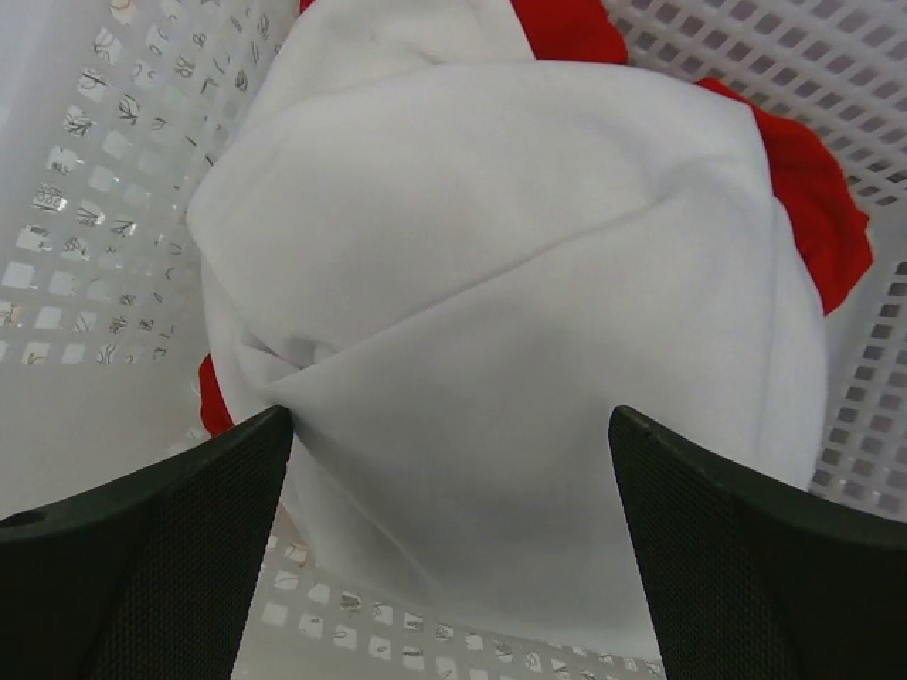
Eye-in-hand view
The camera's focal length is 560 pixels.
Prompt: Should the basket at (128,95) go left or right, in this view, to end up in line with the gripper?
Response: Right

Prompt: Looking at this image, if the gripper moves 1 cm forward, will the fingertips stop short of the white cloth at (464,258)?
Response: Yes

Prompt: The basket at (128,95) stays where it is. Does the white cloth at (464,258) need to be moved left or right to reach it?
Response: Left

